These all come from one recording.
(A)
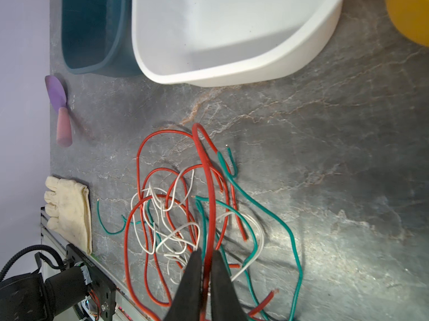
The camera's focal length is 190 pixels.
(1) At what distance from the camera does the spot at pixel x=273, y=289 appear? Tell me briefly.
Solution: The spot at pixel x=273, y=289 sits about 17.5 cm away.
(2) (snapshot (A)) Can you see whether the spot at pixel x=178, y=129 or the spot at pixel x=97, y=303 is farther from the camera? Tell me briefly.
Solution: Looks like the spot at pixel x=97, y=303.
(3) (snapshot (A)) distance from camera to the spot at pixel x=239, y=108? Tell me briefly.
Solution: Estimated at 18.1 cm.
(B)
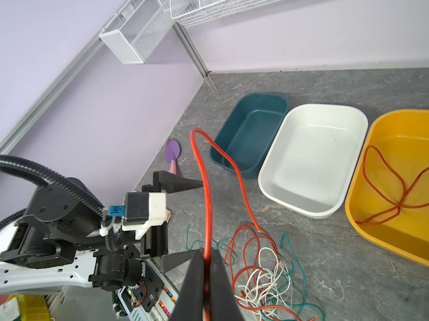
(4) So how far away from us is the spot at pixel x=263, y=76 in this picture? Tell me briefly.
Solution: About 69.3 cm from the camera.
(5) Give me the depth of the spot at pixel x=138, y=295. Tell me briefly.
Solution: It's about 50.7 cm away.
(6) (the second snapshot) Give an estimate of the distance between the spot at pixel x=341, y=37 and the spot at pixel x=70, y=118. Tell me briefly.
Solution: Just about 83.0 cm.
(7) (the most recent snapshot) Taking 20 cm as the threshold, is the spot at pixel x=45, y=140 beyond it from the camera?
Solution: Yes
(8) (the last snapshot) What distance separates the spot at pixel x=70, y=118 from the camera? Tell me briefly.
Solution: That's 57.4 cm.
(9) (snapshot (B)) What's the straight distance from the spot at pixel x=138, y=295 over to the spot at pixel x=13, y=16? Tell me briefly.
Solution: 75.0 cm
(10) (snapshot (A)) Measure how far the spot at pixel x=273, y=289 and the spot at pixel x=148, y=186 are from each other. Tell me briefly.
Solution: Just about 18.7 cm.
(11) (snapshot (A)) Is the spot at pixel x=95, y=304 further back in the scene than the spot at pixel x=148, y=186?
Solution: Yes
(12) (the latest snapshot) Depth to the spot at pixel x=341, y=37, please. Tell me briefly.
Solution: 51.8 cm from the camera.
